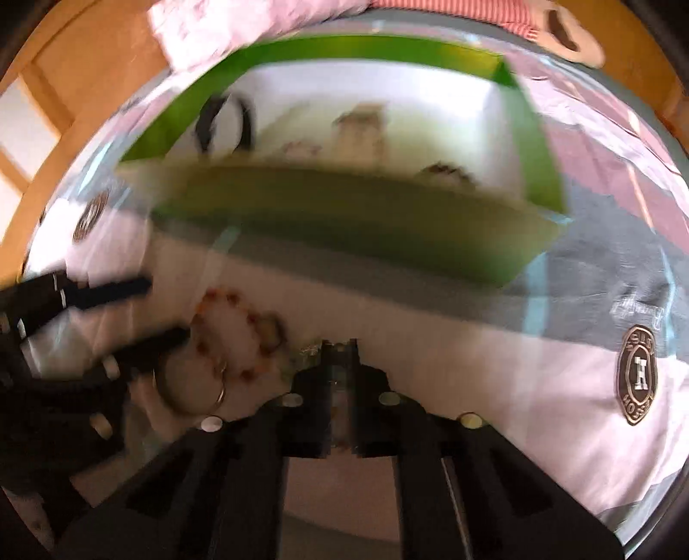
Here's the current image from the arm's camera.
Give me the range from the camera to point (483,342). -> Estimated at 12.6 cm.
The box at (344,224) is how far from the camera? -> I'd estimate 12.7 cm.
